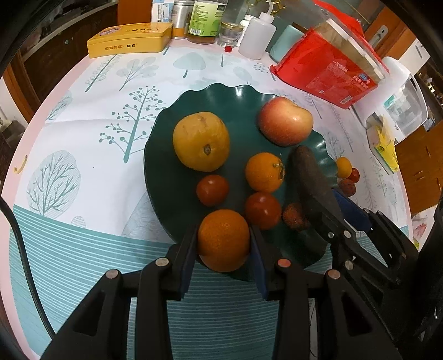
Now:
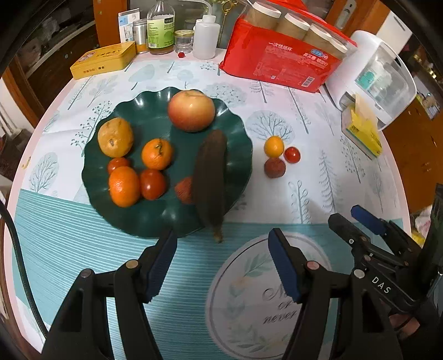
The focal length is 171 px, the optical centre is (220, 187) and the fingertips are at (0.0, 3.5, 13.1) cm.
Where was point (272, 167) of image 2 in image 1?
[348, 188]
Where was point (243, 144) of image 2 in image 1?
[330, 165]
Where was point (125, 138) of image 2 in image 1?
[226, 146]
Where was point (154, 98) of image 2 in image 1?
[230, 94]
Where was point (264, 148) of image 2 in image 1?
[337, 169]
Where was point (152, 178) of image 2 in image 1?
[267, 204]
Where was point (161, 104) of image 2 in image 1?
[241, 104]
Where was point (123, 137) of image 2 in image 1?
[225, 145]
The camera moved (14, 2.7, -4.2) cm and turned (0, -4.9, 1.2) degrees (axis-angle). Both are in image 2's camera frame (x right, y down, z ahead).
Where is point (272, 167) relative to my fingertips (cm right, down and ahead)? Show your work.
In image 1: (348, 188)
Lens distortion: too large to triangulate
Depth ~ 23.3 cm
Right of the camera ~ 7.3 cm
Down from the camera ~ -2.9 cm
From the fingertips = (right, down, depth) - fingertips = (7.3, -2.9, 23.3) - (0.0, 3.5, 13.1) = (7.3, -6.4, 10.2) cm
If I closed now, would that point be between the fingertips? no
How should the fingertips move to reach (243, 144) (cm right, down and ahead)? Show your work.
In image 1: (330, 165)
Lens distortion: too large to triangulate
Depth ~ 23.8 cm
Right of the camera ~ 3.3 cm
Down from the camera ~ -6.2 cm
From the fingertips = (right, down, depth) - fingertips = (3.3, -6.2, 23.8) - (0.0, 3.5, 13.1) = (3.3, -9.7, 10.7) cm
If I closed now, would that point be between the fingertips? no
